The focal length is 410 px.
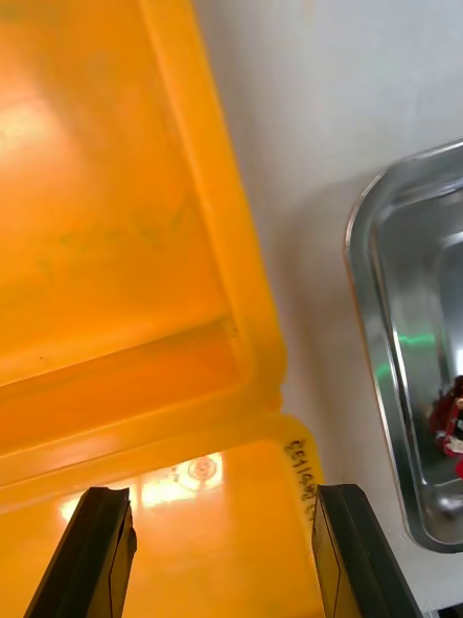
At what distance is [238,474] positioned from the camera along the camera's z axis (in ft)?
0.895

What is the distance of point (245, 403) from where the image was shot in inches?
7.00

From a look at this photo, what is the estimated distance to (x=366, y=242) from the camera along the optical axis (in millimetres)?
198

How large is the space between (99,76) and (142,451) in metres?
0.172

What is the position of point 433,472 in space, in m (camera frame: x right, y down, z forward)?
(0.141, 0.114, 0.285)

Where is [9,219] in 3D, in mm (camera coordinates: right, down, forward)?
(-112, -45, 204)

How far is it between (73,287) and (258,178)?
0.372 feet

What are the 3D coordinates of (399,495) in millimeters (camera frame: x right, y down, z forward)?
(106, 117, 258)

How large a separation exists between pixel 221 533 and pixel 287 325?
16.2 cm

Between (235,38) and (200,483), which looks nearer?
(235,38)

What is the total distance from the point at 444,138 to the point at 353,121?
0.050m

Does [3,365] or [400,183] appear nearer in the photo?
[400,183]

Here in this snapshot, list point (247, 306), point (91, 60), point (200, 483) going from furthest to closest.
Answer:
point (200, 483), point (91, 60), point (247, 306)

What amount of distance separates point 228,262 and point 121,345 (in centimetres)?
10.4

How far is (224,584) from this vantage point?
306 millimetres

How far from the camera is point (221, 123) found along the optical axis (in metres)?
0.142

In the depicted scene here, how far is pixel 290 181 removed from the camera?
212 mm

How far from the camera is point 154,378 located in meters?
0.204

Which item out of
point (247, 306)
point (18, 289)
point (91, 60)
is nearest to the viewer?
point (247, 306)

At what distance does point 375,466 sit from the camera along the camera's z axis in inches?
11.09

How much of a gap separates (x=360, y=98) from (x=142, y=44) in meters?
0.107

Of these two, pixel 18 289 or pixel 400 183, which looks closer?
pixel 400 183

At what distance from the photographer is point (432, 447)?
27.9cm
